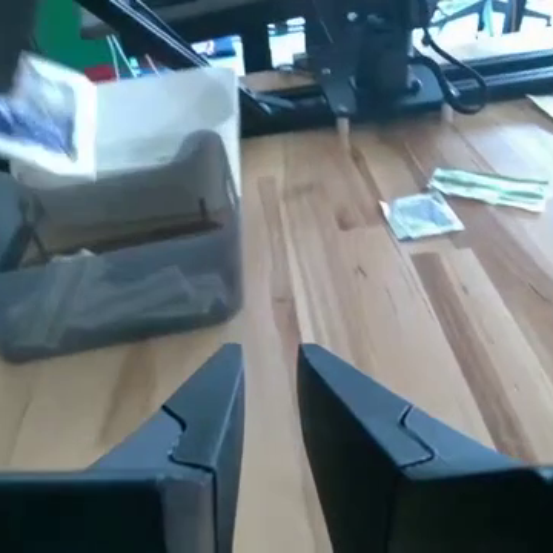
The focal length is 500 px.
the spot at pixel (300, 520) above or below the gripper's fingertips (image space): Below.
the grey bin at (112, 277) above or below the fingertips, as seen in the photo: Above.
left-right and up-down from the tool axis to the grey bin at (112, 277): 8 cm to the left, 5 cm down.
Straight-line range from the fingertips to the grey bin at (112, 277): 21 cm.
